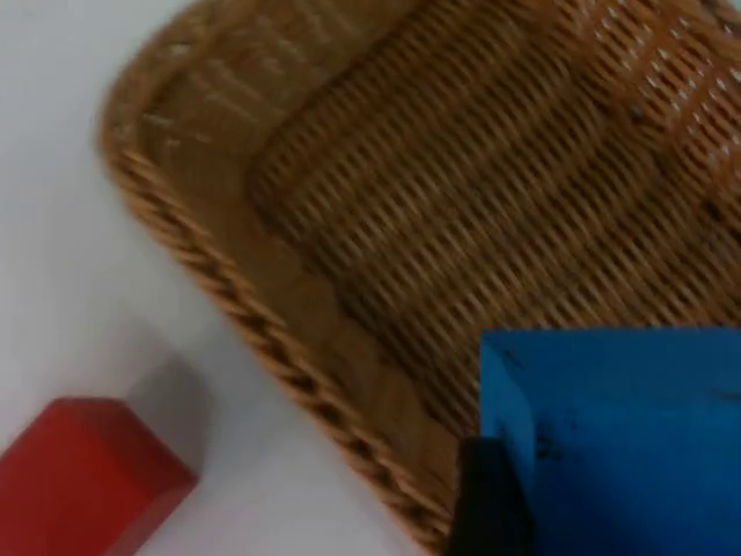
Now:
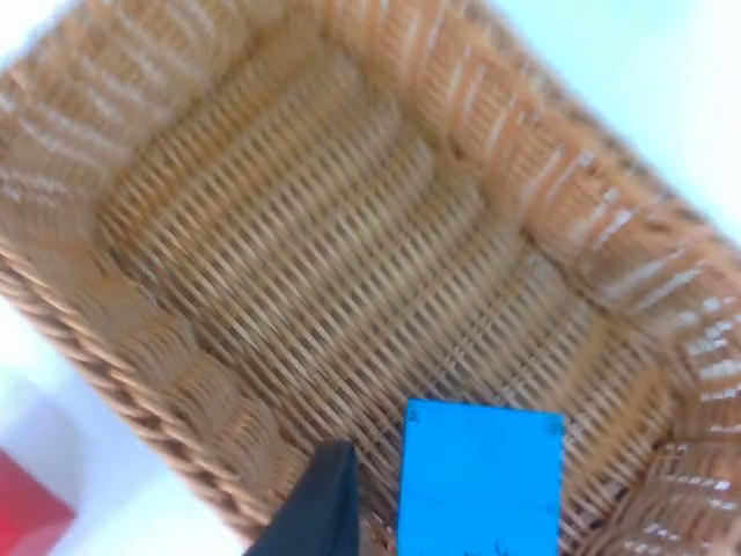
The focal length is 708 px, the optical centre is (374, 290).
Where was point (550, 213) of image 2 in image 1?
out of view
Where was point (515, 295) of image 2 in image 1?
[695, 272]
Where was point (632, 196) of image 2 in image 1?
out of view
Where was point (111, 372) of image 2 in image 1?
[268, 328]
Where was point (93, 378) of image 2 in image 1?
[248, 333]
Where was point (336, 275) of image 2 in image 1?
[492, 242]
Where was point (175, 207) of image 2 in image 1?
[326, 168]
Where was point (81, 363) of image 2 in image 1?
[237, 317]
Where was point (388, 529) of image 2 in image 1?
hidden
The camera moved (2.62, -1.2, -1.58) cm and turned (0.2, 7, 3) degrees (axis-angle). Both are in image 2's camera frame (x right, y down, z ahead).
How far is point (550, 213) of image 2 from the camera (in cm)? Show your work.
In image 1: out of view, so can't triangulate
Depth: about 28.1 cm
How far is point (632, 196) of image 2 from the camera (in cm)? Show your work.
In image 1: out of view, so can't triangulate
Depth: about 25.0 cm
